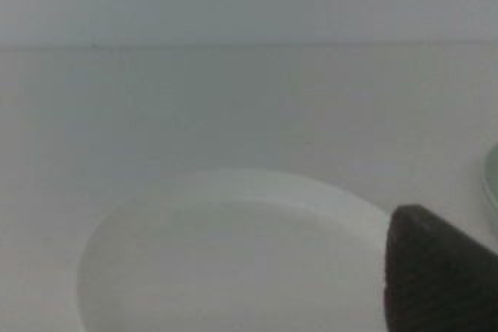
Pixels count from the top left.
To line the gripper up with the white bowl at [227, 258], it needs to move 1.4 inches right.
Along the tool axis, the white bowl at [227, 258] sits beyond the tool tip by 8.8 inches.
